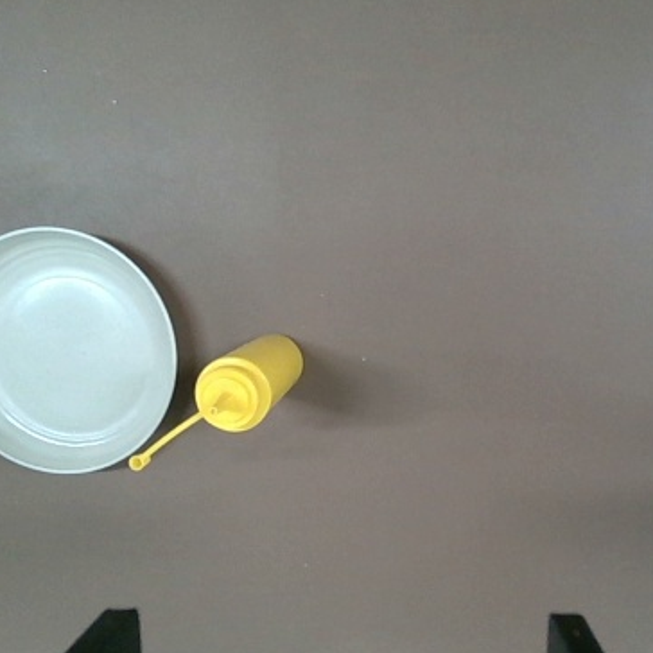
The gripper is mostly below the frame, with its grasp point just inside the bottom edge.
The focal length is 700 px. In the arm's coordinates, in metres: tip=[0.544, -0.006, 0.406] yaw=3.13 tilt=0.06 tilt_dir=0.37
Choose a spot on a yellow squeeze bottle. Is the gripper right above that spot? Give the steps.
Yellow squeeze bottle: pixel (241, 383)
Where the gripper would land: (403, 381)
Gap right in the picture ≈ -0.093 m
Gap up in the picture ≈ 0.022 m
Picture right, in the arm's axes = (cos(yaw), sin(yaw)) = (cos(3.13), sin(3.13)) = (-1.000, 0.012)
Picture up, in the arm's axes = (-sin(yaw), cos(yaw)) = (-0.012, -1.000)
Move = gap right × picture right + gap up × picture up = -0.093 × (-1.000, 0.012) + 0.022 × (-0.012, -1.000) = (0.093, -0.023) m
New position = tip + move = (0.544, -0.006) + (0.093, -0.023) = (0.637, -0.029) m
Distance to move = √(0.093² + (-0.023)²) = 0.096 m
Lined up (within 0.02 m)? 0.096 ≥ 0.02, so no
